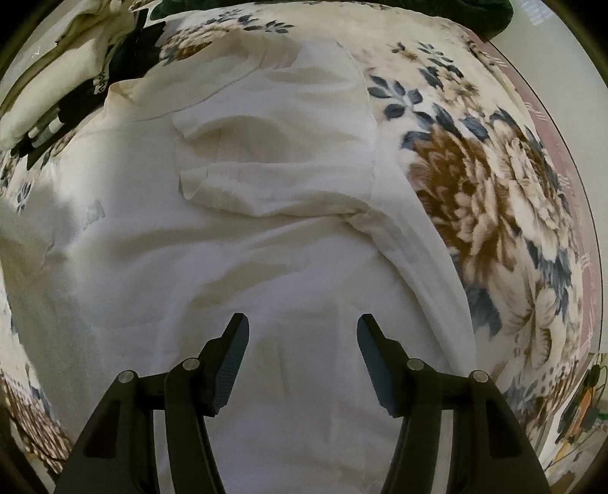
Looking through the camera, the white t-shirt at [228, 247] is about 6.4 in away.
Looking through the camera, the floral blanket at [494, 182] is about 7.6 in away.
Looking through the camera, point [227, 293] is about 6.2 in away.
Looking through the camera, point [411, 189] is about 6.8 in away.
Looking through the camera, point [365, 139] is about 6.7 in away.
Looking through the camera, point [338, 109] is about 6.5 in away.
